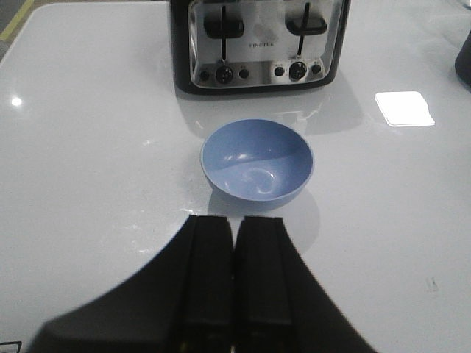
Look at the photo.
> Give me the width of the blue bowl, please. [cm]
13.1
> Give me the range from the camera to the blue bowl. [cm]
48.4
